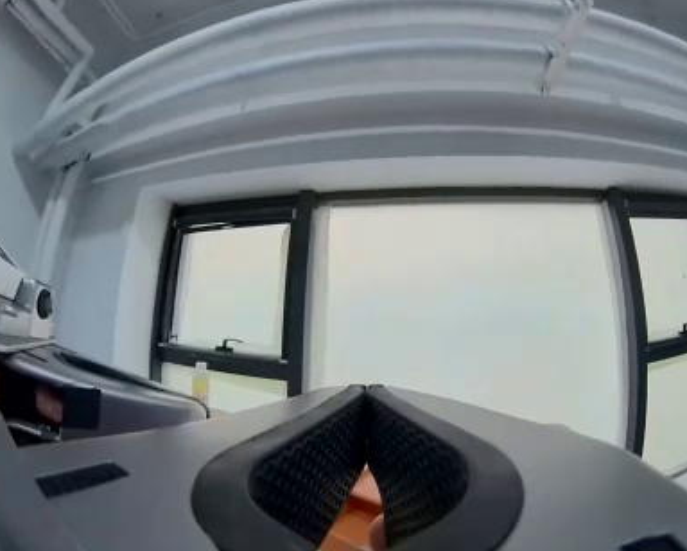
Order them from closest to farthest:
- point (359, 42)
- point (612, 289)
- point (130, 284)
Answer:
point (359, 42)
point (612, 289)
point (130, 284)

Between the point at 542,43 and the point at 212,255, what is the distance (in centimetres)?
178.3

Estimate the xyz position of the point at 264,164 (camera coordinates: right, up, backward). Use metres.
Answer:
(-0.353, 0.479, -1.117)

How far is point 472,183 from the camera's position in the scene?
1144 mm

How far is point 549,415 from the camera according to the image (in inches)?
38.35

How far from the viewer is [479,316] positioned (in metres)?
1.130

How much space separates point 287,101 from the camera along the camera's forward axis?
3.188ft

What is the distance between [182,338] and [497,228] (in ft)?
5.860

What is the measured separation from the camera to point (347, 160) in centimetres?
103.4

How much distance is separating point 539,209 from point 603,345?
0.756 m

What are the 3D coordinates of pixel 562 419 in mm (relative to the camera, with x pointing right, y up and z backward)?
(983, -693, -954)

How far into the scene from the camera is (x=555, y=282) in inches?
41.85

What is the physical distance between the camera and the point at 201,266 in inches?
58.34

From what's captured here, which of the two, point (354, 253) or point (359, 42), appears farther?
point (354, 253)

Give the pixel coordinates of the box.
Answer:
[352,537]

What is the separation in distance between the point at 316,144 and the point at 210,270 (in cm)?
90.1

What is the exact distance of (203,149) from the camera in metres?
1.220

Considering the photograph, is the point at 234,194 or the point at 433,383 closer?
the point at 433,383
